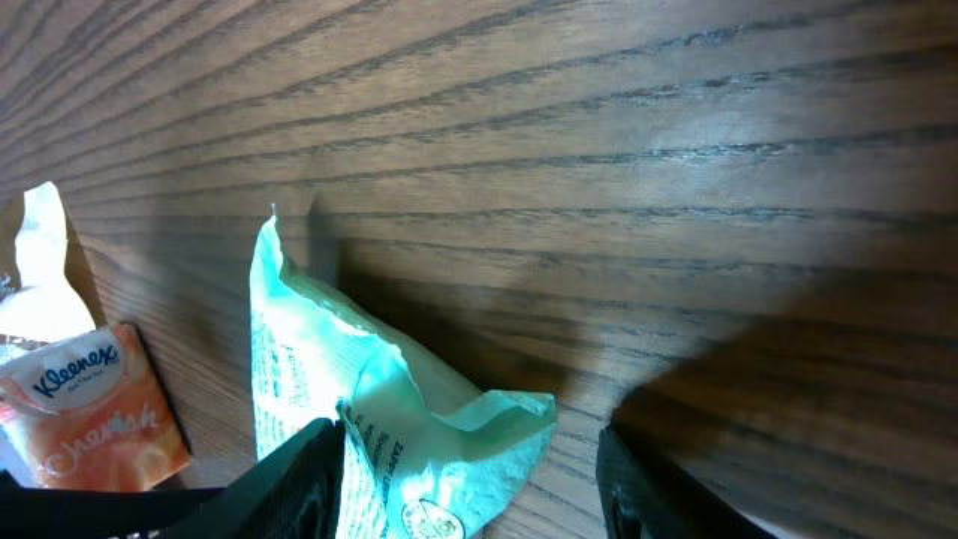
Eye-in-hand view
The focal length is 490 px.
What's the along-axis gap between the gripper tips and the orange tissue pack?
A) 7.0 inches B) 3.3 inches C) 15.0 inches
B
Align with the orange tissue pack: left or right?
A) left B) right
A
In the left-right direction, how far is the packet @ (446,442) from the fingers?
Left 0.2 inches.
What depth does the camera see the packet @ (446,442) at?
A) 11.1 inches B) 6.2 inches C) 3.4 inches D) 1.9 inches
C
